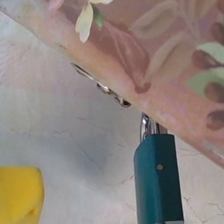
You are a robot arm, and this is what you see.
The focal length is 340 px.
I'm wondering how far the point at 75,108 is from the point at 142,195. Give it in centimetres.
around 19.3 centimeters

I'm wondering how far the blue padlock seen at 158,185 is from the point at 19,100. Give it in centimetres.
around 32.1 centimeters

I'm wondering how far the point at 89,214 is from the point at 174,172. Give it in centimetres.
around 16.4 centimeters

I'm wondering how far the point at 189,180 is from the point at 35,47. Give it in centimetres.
around 25.1 centimeters

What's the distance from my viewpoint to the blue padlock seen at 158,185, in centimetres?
around 8.8 centimeters

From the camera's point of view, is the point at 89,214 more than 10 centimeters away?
yes

